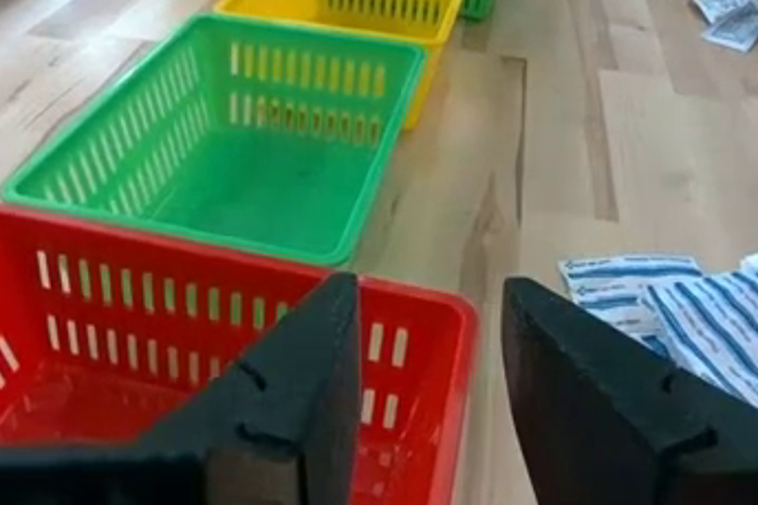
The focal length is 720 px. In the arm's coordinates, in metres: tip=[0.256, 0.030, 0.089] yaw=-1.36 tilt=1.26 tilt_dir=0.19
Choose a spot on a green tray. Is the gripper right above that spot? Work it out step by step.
Green tray: at (225, 153)
Where the gripper would land: below the picture
Offset right in the picture ≈ -0.081 m
Offset up in the picture ≈ 0.233 m
Picture right, in the arm's axes = (cos(yaw), sin(yaw)) = (cos(-1.36), sin(-1.36)) = (0.209, -0.978)
Picture up, in the arm's axes = (-sin(yaw), cos(yaw)) = (0.978, 0.209)
Move = offset right * picture right + offset up * picture up = -0.081 * (0.209, -0.978) + 0.233 * (0.978, 0.209) = (0.211, 0.128) m
Target = tip + move = (0.256, 0.030) + (0.211, 0.128) = (0.467, 0.158) m
Length of the move = sqrt(0.211^2 + 0.128^2) = 0.247 m
Lined up (within 0.02 m)? 0.247 >= 0.02, so no
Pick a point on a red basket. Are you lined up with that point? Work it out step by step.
Red basket: at (53, 327)
Where the gripper would land: below the picture
Offset right in the picture ≈ -0.120 m
Offset up in the picture ≈ 0.096 m
Picture right, in the arm's axes = (cos(yaw), sin(yaw)) = (cos(-1.36), sin(-1.36)) = (0.209, -0.978)
Picture up, in the arm's axes = (-sin(yaw), cos(yaw)) = (0.978, 0.209)
Move = offset right * picture right + offset up * picture up = -0.120 * (0.209, -0.978) + 0.096 * (0.978, 0.209) = (0.069, 0.137) m
Target = tip + move = (0.256, 0.030) + (0.069, 0.137) = (0.325, 0.167) m
Length of the move = sqrt(0.069^2 + 0.137^2) = 0.153 m
Lined up (within 0.02 m)? 0.153 >= 0.02, so no
